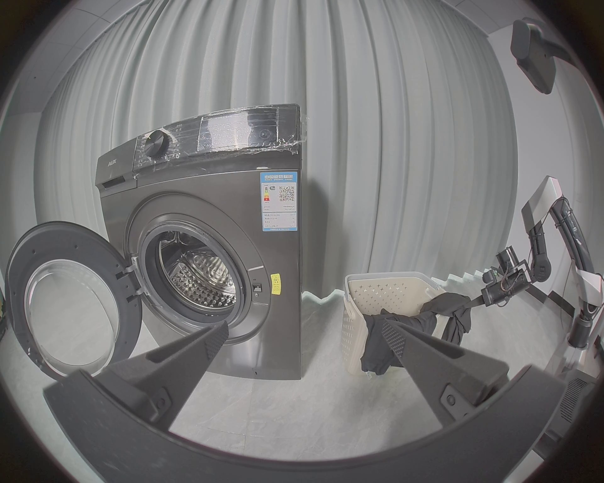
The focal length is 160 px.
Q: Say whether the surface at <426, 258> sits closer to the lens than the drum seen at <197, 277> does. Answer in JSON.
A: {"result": false}
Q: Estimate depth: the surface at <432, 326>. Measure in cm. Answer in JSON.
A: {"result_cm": 39.3}
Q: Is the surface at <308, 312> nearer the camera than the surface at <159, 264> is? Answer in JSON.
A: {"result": false}
